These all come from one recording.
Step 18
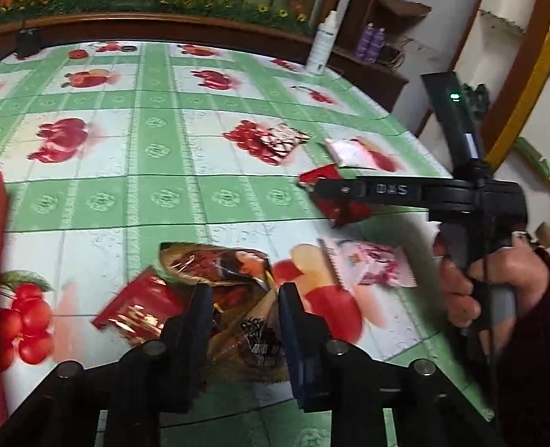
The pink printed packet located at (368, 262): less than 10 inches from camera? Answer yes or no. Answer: yes
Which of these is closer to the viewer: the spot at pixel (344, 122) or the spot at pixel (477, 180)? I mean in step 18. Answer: spot at pixel (477, 180)
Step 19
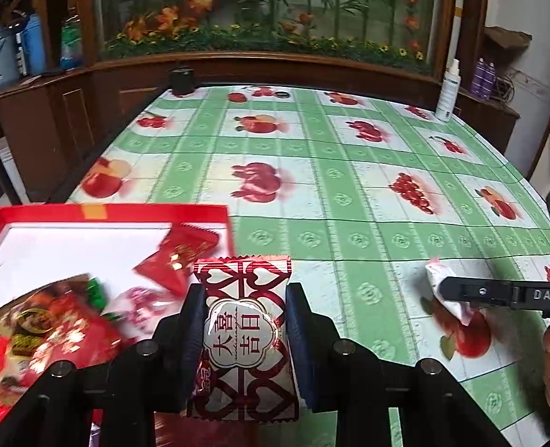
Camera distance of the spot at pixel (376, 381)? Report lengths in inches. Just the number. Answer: 2.5
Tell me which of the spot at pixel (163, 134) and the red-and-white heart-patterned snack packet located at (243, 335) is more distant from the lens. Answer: spot at pixel (163, 134)
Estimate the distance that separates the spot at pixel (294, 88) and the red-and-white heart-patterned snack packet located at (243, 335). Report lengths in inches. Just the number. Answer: 26.7
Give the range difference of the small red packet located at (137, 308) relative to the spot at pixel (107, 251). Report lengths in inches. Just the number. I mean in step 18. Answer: -1.5
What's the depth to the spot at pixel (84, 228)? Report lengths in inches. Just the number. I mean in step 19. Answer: 9.9
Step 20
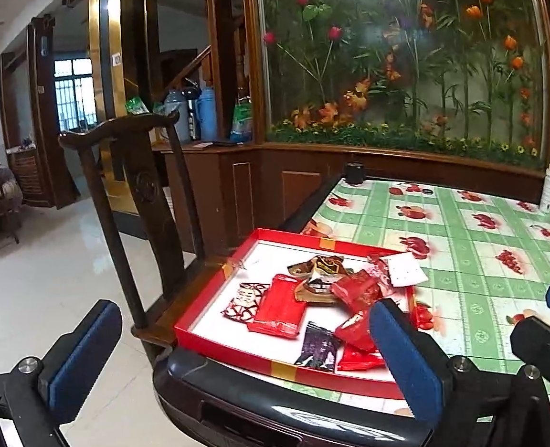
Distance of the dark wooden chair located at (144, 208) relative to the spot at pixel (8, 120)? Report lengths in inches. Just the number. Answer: 180.9
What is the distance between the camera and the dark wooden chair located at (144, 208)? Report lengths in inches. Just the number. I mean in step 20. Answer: 27.8
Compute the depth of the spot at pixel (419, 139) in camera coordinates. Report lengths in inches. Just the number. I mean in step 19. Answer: 20.7
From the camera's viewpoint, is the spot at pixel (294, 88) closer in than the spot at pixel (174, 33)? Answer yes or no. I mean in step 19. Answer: yes
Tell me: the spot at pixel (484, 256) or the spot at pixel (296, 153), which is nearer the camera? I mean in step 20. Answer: spot at pixel (484, 256)
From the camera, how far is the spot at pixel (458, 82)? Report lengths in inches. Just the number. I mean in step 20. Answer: 47.8
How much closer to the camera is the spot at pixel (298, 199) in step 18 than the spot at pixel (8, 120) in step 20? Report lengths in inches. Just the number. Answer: 104.4
